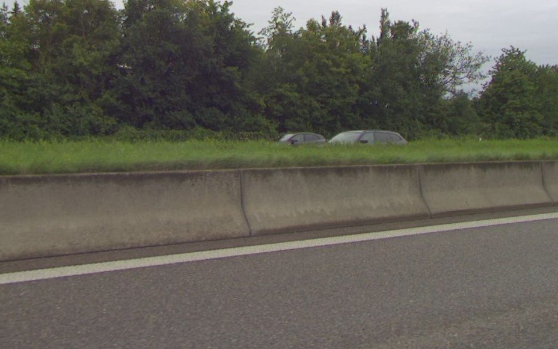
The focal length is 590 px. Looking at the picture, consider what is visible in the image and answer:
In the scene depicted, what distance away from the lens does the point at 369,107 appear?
54.2m

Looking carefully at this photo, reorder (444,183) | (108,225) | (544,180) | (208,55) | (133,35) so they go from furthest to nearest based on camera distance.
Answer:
1. (208,55)
2. (133,35)
3. (544,180)
4. (444,183)
5. (108,225)

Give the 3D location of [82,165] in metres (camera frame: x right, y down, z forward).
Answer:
(-2.22, -0.08, 6.49)

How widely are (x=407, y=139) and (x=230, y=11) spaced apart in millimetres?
34078

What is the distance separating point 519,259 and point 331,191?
254 cm

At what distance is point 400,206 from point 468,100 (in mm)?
67676

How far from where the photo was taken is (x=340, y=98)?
50694 mm

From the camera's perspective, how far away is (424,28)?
6399 cm

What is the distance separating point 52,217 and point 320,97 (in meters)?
46.3

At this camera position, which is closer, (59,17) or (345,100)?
(59,17)

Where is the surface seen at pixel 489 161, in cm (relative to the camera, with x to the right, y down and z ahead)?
(361, -25, 1125)

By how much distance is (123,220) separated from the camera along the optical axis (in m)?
6.55

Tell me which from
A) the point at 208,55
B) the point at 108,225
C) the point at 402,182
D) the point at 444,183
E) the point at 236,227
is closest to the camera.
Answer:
the point at 108,225

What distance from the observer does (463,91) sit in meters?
61.7

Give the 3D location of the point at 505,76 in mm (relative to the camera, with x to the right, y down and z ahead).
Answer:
(24863, -10705, 70864)

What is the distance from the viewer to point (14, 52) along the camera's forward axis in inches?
1476

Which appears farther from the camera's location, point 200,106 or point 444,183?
point 200,106

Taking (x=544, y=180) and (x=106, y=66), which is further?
(x=106, y=66)

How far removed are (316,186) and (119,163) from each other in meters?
3.01

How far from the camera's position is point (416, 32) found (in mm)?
64020

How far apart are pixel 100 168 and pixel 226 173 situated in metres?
1.75

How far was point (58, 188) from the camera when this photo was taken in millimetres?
6135

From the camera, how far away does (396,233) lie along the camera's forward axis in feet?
26.5
